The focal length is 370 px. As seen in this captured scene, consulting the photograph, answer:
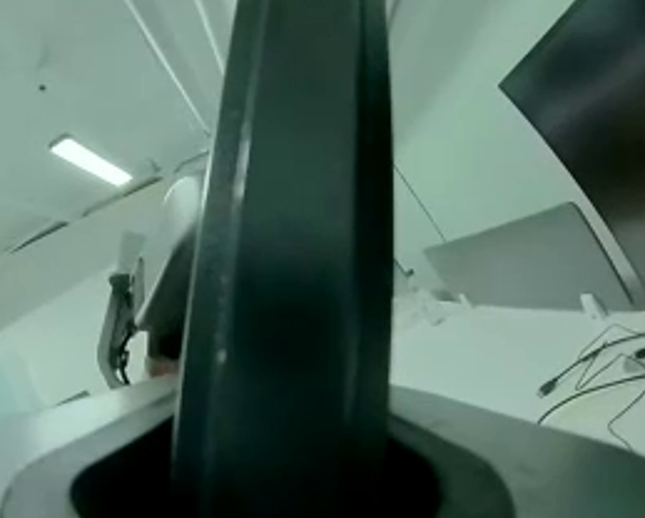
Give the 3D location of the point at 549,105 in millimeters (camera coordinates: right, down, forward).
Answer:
(259, -158, 377)

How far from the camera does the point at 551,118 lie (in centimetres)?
38.4

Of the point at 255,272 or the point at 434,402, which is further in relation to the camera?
the point at 434,402

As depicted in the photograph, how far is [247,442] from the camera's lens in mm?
60

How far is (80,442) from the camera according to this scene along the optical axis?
65 mm

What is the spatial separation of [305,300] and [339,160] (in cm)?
2.6

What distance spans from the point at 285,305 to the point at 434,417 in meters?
0.046

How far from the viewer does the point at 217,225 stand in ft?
0.216

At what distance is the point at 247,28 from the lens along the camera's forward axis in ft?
0.231

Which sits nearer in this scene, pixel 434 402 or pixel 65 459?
pixel 65 459

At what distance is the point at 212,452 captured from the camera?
0.060 m

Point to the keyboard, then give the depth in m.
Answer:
(292, 292), 0.064 m

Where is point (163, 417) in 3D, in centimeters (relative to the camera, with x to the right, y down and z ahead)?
(-3.3, 3.5, 7.5)

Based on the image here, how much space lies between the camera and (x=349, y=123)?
69mm

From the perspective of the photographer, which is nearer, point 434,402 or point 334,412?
point 334,412

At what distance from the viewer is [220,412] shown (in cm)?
6.0

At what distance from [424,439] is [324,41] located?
84 millimetres
